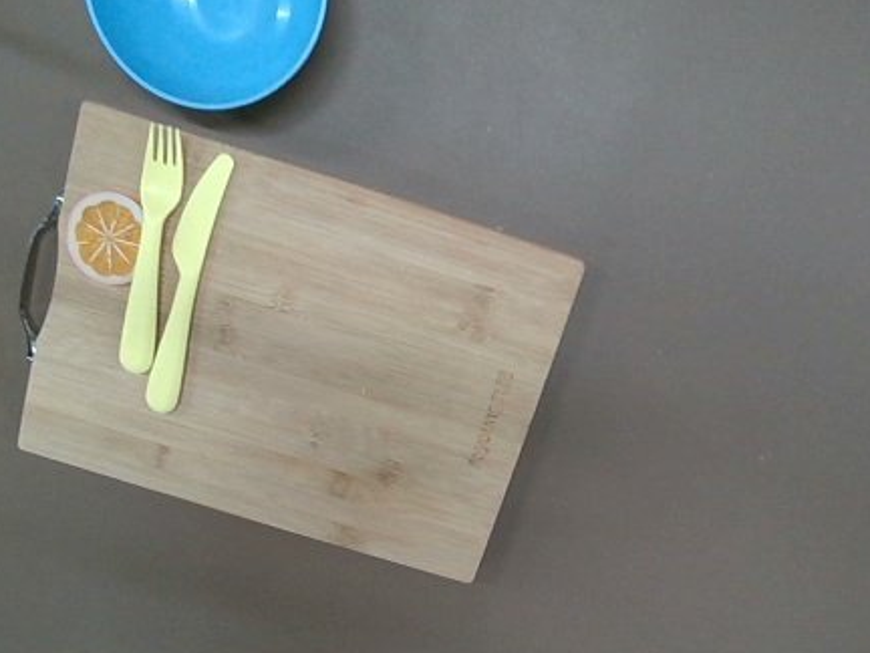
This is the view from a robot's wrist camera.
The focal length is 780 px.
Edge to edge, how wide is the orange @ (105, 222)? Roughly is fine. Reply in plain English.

Just about 5 cm.

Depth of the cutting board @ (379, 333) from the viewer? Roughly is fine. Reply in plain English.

The camera is 51 cm from the cutting board @ (379, 333).

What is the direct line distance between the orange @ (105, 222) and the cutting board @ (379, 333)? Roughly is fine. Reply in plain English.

My estimate is 19 cm.

